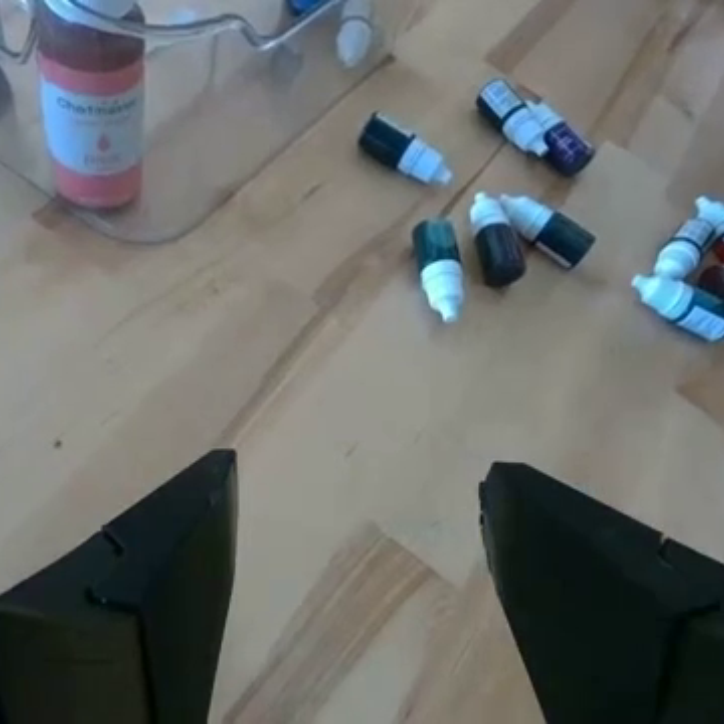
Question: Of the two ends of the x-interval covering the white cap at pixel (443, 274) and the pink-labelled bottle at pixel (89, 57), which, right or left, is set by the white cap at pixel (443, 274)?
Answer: Right

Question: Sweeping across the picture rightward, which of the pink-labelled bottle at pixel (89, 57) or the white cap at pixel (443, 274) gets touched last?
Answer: The white cap

